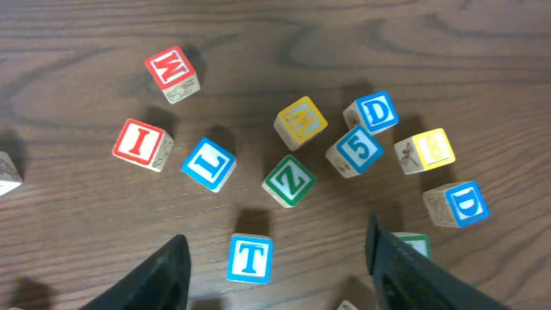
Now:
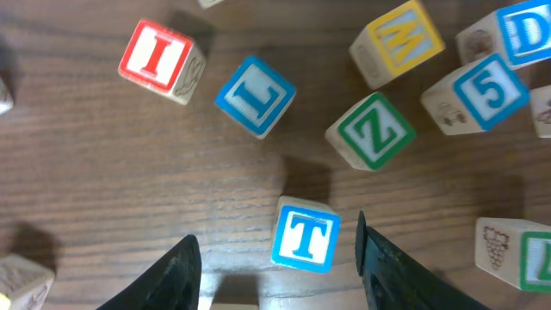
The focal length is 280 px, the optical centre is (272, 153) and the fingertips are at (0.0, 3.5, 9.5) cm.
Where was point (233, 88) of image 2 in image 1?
[194, 158]
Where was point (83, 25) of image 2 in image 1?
[81, 120]
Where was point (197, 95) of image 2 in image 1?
[168, 164]
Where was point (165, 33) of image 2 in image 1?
[145, 126]
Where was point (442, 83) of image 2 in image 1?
[334, 145]
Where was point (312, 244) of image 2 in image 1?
[255, 263]
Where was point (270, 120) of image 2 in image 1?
[220, 178]
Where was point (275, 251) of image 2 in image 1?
[229, 271]
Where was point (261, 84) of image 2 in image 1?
[212, 155]
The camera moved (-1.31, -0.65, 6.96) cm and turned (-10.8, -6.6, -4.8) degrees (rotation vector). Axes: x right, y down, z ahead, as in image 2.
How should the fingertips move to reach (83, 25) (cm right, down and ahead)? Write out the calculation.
Match in image 1: (81, 120)
Lens distortion: small
Corrected for the turn = (81, 120) rotated by (10.8, 6.6, 4.8) degrees = (123, 54)
Disparity in x = 123 − 83 = 40 px
Pixels from centre = 123 − 272 = -149 px
Depth = (focal length × move right − pixels from centre × move ahead) / disparity = (280 × (-1.31) − (-149) × 6.96) / 40 = (-366.8 − (-1037.04)) / 40 = 670.24 / 40 = 16.8 cm
Right of the camera ≈ -11.5 cm
Down from the camera ≈ -7.8 cm
Offset = (right, down, depth) − fingertips = (-11.5, -7.8, 16.8) − (0.0, 3.5, 9.5) = (-11.5, -11.3, 7.3) cm
If I closed now, would that point be between the fingertips? no
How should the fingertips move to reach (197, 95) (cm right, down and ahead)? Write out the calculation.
Match in image 1: (168, 164)
Lens distortion: small
Corrected for the turn = (168, 164) rotated by (10.8, 6.6, 4.8) degrees = (204, 104)
Disparity in y = 104 − 95 = 9 px, too small to triangulate
Depth ≈ 16.7 cm
Right of the camera = (x − centre x) × depth / focal length = (197 − 272) × 16.7 / 280 = -4.5 cm
Down from the camera = (y − centre y) × depth / focal length = (95 − 153) × 16.7 / 280 = -3.5 cm
Offset = (right, down, depth) − fingertips = (-4.5, -3.5, 16.7) − (0.0, 3.5, 9.5) = (-4.5, -7.0, 7.2) cm
If I closed now, would that point be between the fingertips? no
